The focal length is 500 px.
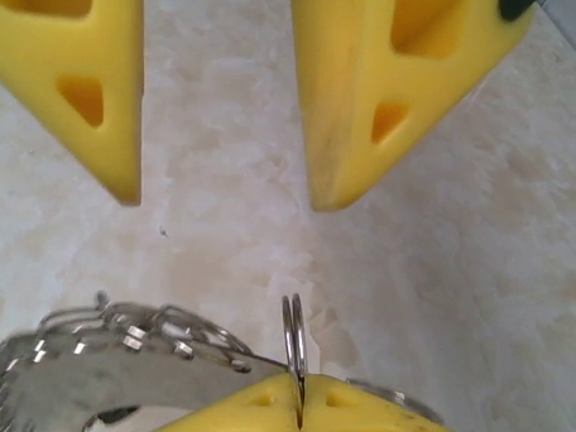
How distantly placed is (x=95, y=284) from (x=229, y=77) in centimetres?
22.6

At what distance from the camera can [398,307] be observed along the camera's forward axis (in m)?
0.330

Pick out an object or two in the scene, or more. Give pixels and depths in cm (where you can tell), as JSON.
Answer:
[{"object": "table", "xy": [462, 222], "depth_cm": 39.5}, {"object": "upright keyring", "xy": [293, 335]}]

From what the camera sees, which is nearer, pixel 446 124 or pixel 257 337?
pixel 257 337

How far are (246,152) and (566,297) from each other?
0.269 meters

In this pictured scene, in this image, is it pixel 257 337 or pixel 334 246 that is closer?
pixel 257 337

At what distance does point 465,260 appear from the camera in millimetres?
371

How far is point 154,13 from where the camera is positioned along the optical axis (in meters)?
0.468

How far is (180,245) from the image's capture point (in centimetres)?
31.9

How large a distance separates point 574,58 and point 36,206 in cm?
65.3

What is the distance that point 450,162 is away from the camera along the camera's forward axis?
1.440 ft

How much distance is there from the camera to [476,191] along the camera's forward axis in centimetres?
42.3

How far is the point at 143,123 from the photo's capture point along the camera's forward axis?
0.377m

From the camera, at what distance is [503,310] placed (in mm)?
351

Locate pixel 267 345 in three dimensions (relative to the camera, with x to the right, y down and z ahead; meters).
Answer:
(-0.012, 0.076, 0.292)

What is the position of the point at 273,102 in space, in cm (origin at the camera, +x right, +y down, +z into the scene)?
(-1.2, -9.7, 42.9)

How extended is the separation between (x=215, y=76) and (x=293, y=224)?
164mm

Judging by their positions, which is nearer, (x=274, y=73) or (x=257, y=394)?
(x=257, y=394)
